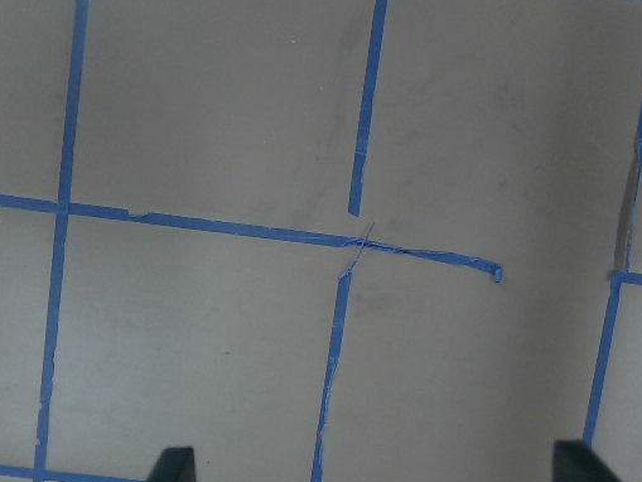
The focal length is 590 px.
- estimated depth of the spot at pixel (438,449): 51.9 cm
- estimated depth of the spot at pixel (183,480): 13.4 cm
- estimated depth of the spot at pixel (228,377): 51.0 cm
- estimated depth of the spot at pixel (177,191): 49.5 cm
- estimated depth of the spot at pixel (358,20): 48.5 cm
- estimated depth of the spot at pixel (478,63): 49.0 cm
